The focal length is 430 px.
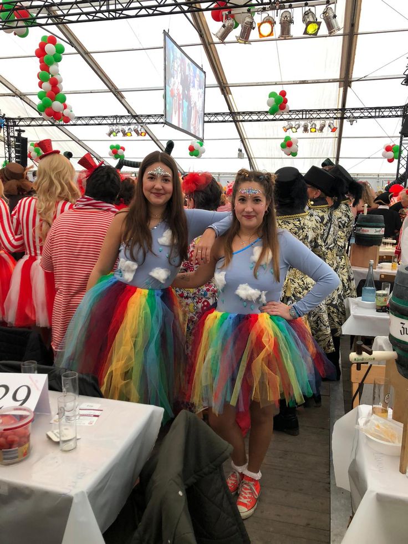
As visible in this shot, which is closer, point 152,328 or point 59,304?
point 152,328

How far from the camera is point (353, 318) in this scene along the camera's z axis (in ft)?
10.5

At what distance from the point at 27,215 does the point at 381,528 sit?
277 cm

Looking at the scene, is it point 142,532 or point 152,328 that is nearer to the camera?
point 142,532

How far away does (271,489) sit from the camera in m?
2.30

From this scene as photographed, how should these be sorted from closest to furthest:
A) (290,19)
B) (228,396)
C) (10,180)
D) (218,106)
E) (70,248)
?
(228,396) < (70,248) < (10,180) < (290,19) < (218,106)

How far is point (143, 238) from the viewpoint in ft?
7.13

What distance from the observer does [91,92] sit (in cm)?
1303

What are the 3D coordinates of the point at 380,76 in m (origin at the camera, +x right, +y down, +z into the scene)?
(4.61, -5.11, 11.19)

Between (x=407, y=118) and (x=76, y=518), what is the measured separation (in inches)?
377

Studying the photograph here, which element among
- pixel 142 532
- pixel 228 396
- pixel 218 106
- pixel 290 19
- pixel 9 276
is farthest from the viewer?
pixel 218 106

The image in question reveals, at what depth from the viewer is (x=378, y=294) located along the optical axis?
329 centimetres

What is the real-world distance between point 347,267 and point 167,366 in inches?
94.9

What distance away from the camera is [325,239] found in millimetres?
3641

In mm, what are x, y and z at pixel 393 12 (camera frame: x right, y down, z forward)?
(3824, -5226, 8602)

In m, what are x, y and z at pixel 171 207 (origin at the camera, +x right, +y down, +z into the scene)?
(-0.17, -0.34, 2.26)

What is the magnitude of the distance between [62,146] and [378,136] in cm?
1169

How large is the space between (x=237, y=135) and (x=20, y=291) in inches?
516

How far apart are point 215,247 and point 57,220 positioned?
1.09 metres

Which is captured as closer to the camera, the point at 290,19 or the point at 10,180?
the point at 10,180

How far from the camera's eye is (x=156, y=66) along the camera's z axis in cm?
1126

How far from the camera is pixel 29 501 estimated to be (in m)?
1.15

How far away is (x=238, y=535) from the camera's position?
132 cm
